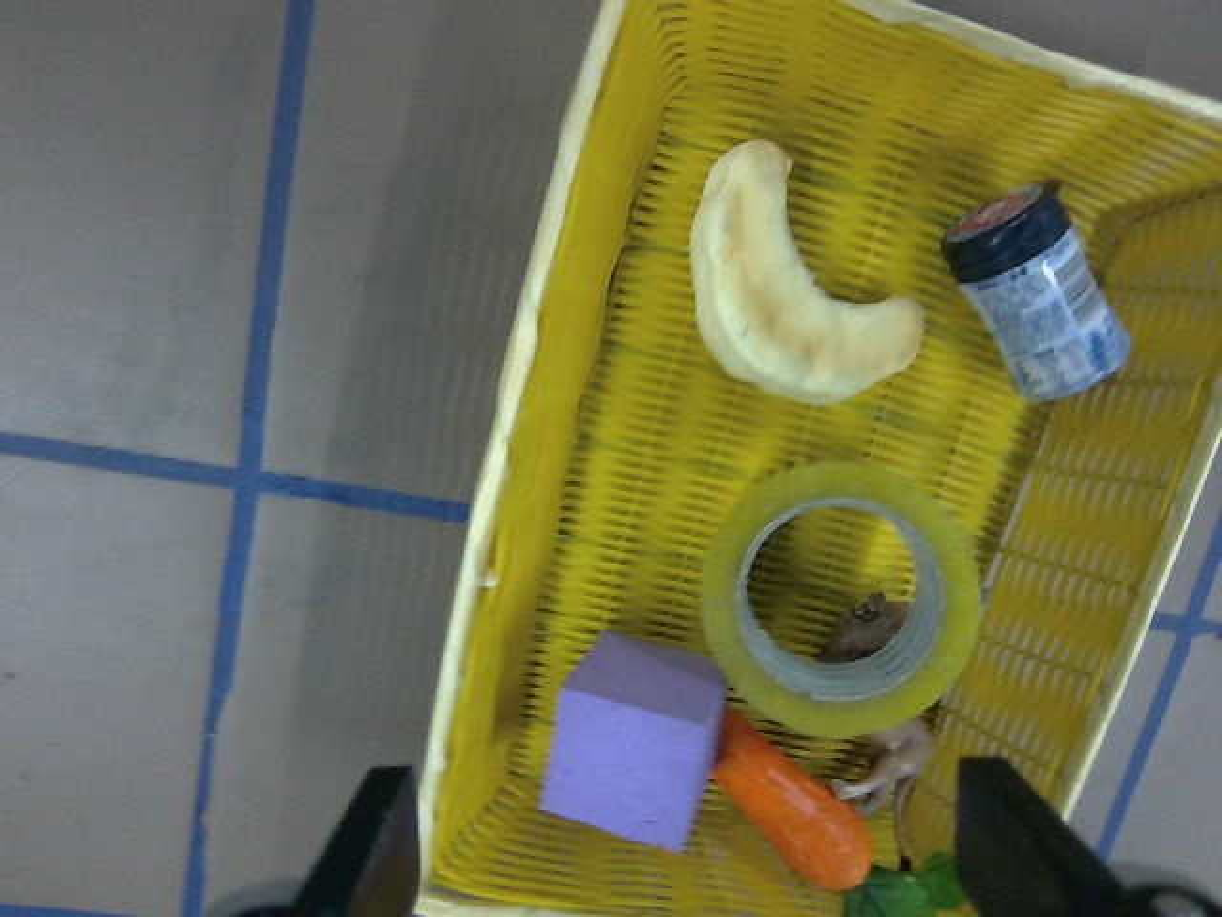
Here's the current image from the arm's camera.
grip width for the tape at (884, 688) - 10.8 centimetres.
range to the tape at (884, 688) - 35.5 centimetres.
